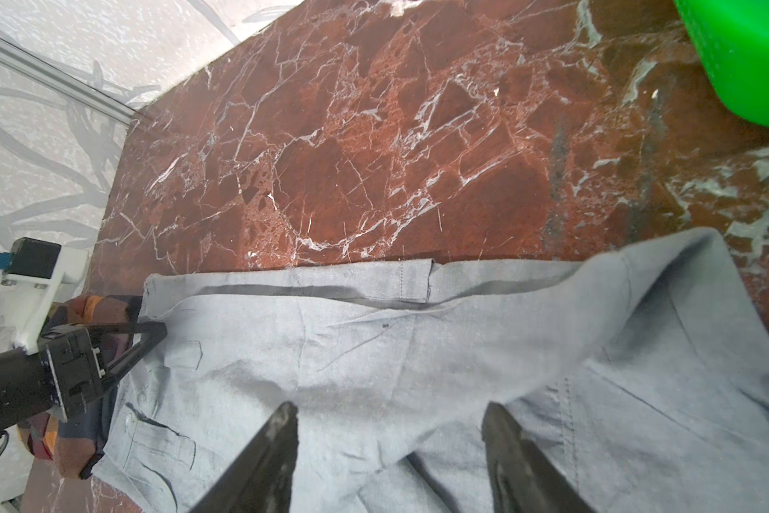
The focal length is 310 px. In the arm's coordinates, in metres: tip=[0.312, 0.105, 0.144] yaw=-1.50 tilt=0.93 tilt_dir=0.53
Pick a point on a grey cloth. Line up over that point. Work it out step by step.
Grey cloth: pixel (626, 354)
Where the gripper would land: (485, 383)
Offset right in the picture: about 0.077 m
Offset up in the picture: about 0.016 m
Picture right, in the arm's axes = (cos(yaw), sin(yaw)) = (cos(-1.50), sin(-1.50)) = (0.071, -0.997)
Picture up, in the arm's axes = (-sin(yaw), cos(yaw)) = (0.997, 0.071)
Move = offset right * picture right + offset up * picture up = 0.077 * (0.071, -0.997) + 0.016 * (0.997, 0.071) = (0.021, -0.076) m
Target = tip + move = (0.312, 0.105) + (0.021, -0.076) = (0.333, 0.029) m
Length of the move = sqrt(0.021^2 + (-0.076)^2) = 0.079 m
Lined up already (within 0.02 m)? 0.079 >= 0.02, so no
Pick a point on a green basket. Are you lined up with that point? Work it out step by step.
Green basket: pixel (749, 17)
Where the gripper would land: (485, 383)
Offset right in the picture: about 0.124 m
Offset up in the picture: about 0.118 m
Picture right, in the arm's axes = (cos(yaw), sin(yaw)) = (cos(-1.50), sin(-1.50)) = (0.071, -0.997)
Picture up, in the arm's axes = (-sin(yaw), cos(yaw)) = (0.997, 0.071)
Move = offset right * picture right + offset up * picture up = 0.124 * (0.071, -0.997) + 0.118 * (0.997, 0.071) = (0.126, -0.115) m
Target = tip + move = (0.312, 0.105) + (0.126, -0.115) = (0.438, -0.010) m
Length of the move = sqrt(0.126^2 + (-0.115)^2) = 0.171 m
Lined up (within 0.02 m)? 0.171 >= 0.02, so no
